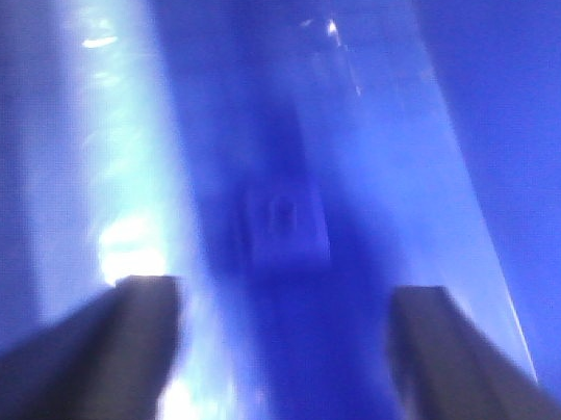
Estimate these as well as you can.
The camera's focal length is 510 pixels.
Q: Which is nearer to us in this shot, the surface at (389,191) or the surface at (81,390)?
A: The surface at (81,390), by the look of it.
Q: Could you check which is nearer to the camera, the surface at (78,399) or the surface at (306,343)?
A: the surface at (78,399)
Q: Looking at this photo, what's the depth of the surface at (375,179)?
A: Roughly 34.1 cm.
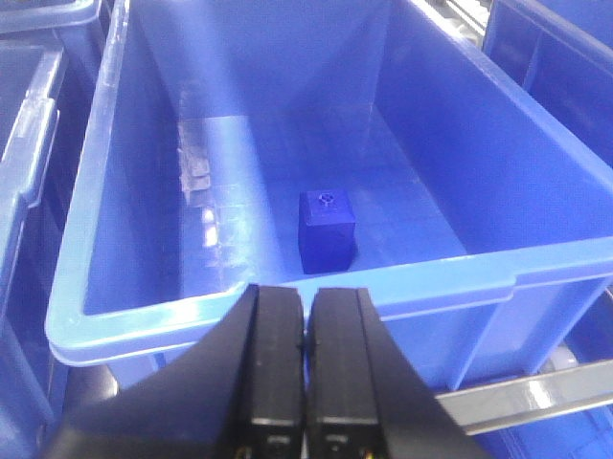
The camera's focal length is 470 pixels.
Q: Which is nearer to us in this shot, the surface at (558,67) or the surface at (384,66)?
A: The surface at (558,67), by the look of it.
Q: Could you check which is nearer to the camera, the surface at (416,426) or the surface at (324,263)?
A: the surface at (416,426)
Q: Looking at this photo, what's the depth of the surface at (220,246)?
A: Roughly 47.6 cm.
